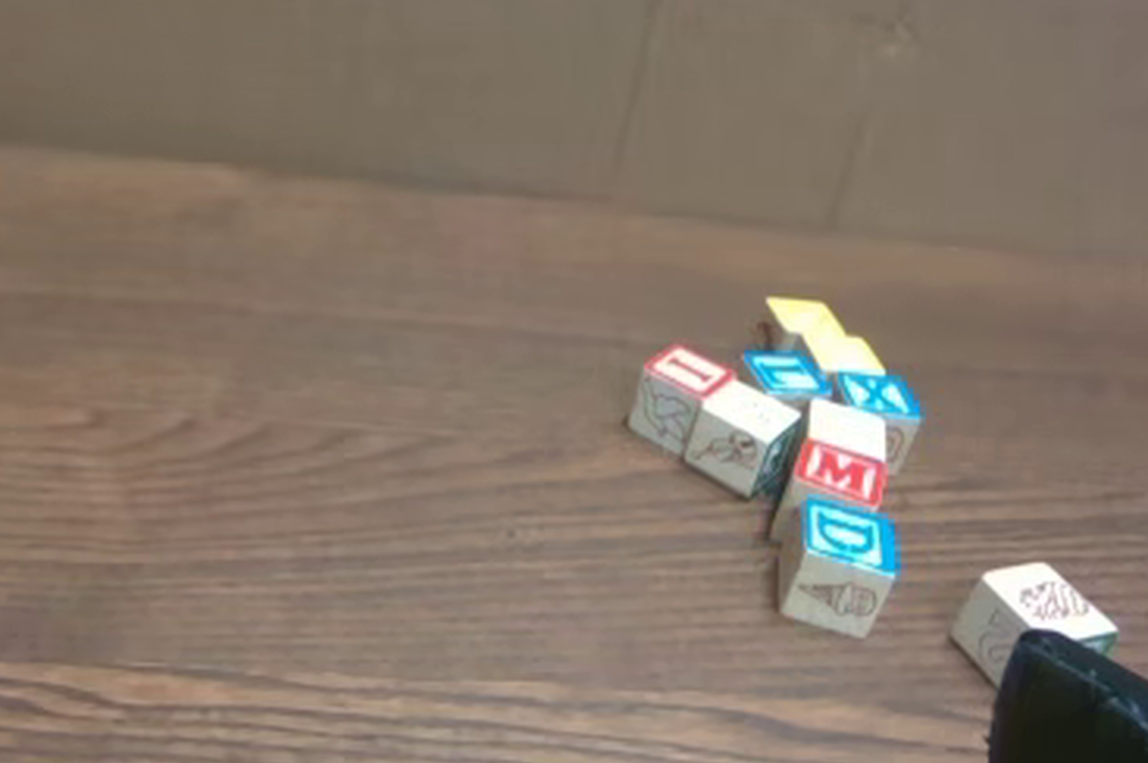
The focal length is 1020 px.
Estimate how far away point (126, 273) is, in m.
0.486
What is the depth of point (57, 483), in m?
0.353
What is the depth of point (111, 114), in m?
0.603
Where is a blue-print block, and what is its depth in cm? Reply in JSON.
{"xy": [789, 376], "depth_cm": 42.0}
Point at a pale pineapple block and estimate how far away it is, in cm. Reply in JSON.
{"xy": [683, 376], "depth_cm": 40.9}
